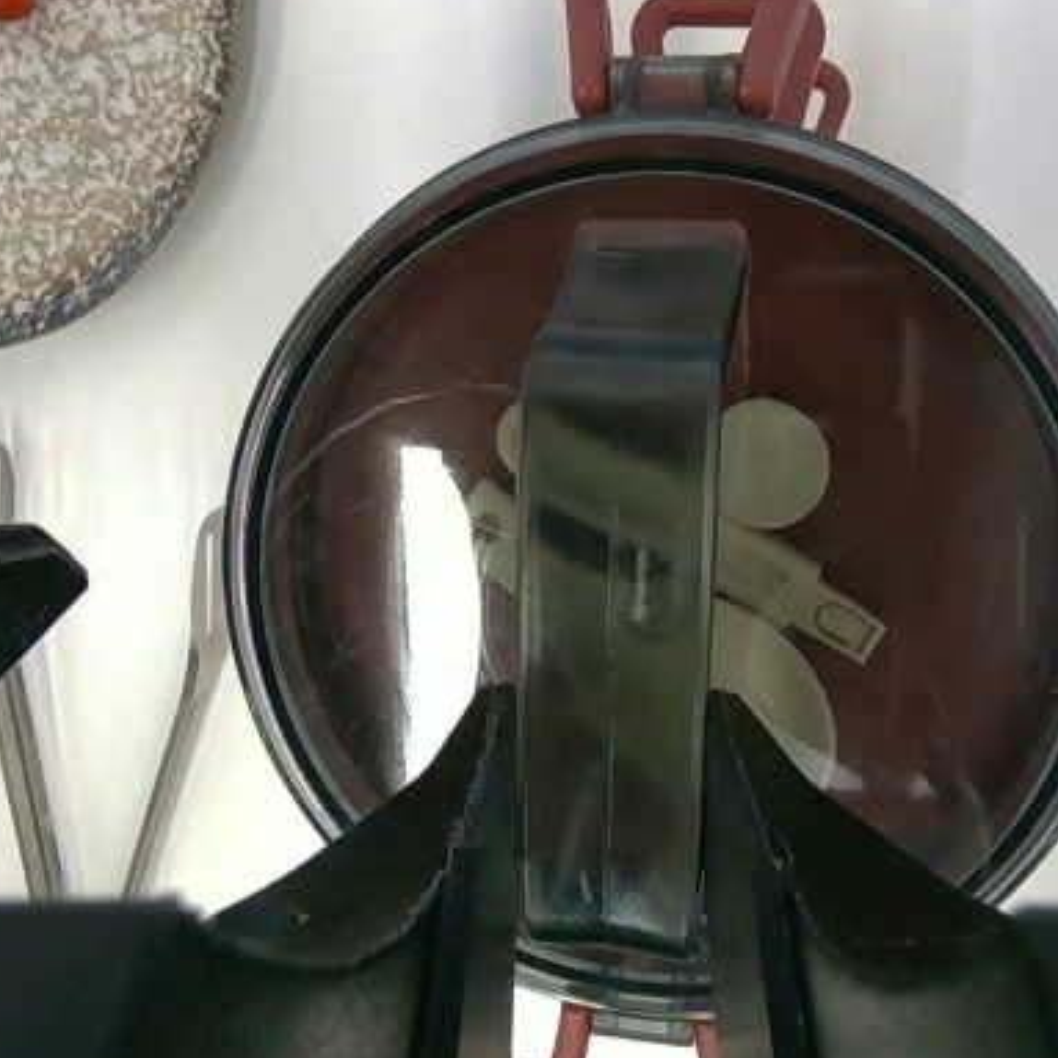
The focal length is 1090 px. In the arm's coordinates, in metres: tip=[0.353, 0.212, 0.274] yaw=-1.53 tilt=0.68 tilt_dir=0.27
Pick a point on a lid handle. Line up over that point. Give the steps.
Lid handle: at (620, 451)
Where the gripper would land: (617, 713)
Error right in the image ≈ 0.005 m
Error up in the image ≈ 0.038 m
Image right, in the arm's axes = (cos(yaw), sin(yaw)) = (cos(-1.53), sin(-1.53)) = (0.041, -0.999)
Image up, in the arm's axes = (-sin(yaw), cos(yaw)) = (0.999, 0.041)
Move = error right × image right + error up × image up = 0.005 × (0.041, -0.999) + 0.038 × (0.999, 0.041) = (0.038, -0.003) m
New position = tip + move = (0.353, 0.212) + (0.038, -0.003) = (0.391, 0.209) m
Distance to move = √(0.038² + (-0.003)²) = 0.038 m
Lined up before moving (within 0.02 m)? 0.038 ≥ 0.02, so no
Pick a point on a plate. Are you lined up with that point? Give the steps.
Plate: at (40, 175)
Where the gripper would land: (617, 713)
Error right in the image ≈ -0.275 m
Error up in the image ≈ 0.116 m
Image right, in the arm's axes = (cos(yaw), sin(yaw)) = (cos(-1.53), sin(-1.53)) = (0.041, -0.999)
Image up, in the arm's axes = (-sin(yaw), cos(yaw)) = (0.999, 0.041)
Move = error right × image right + error up × image up = -0.275 × (0.041, -0.999) + 0.116 × (0.999, 0.041) = (0.105, 0.279) m
New position = tip + move = (0.353, 0.212) + (0.105, 0.279) = (0.458, 0.491) m
Distance to move = √(0.105² + 0.279²) = 0.298 m
Lined up (within 0.02 m)? 0.298 ≥ 0.02, so no
